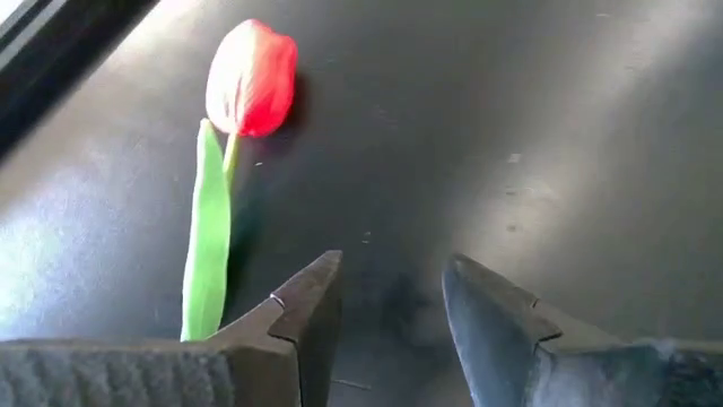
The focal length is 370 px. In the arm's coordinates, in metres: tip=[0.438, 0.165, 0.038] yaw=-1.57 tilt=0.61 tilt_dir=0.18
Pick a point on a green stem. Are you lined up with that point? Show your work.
Green stem: at (234, 140)
Spot straight below the gripper: (401, 278)
Gap right in the picture ≈ -0.069 m
Gap up in the picture ≈ 0.058 m
Picture right, in the arm's axes = (cos(yaw), sin(yaw)) = (cos(-1.57), sin(-1.57)) = (0.001, -1.000)
Picture up, in the arm's axes = (-sin(yaw), cos(yaw)) = (1.000, 0.001)
Move = gap right × picture right + gap up × picture up = -0.069 × (0.001, -1.000) + 0.058 × (1.000, 0.001) = (0.058, 0.069) m
Target = tip + move = (0.438, 0.165) + (0.058, 0.069) = (0.496, 0.234) m
Distance to move = √(0.058² + 0.069²) = 0.090 m
Lined up (within 0.02 m)? 0.090 ≥ 0.02, so no
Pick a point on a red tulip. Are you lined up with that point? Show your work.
Red tulip: at (250, 91)
Spot straight below the gripper: (401, 278)
Gap right in the picture ≈ -0.056 m
Gap up in the picture ≈ 0.071 m
Picture right, in the arm's axes = (cos(yaw), sin(yaw)) = (cos(-1.57), sin(-1.57)) = (0.001, -1.000)
Picture up, in the arm's axes = (-sin(yaw), cos(yaw)) = (1.000, 0.001)
Move = gap right × picture right + gap up × picture up = -0.056 × (0.001, -1.000) + 0.071 × (1.000, 0.001) = (0.071, 0.056) m
Target = tip + move = (0.438, 0.165) + (0.071, 0.056) = (0.509, 0.221) m
Distance to move = √(0.071² + 0.056²) = 0.090 m
Lined up (within 0.02 m)? 0.090 ≥ 0.02, so no
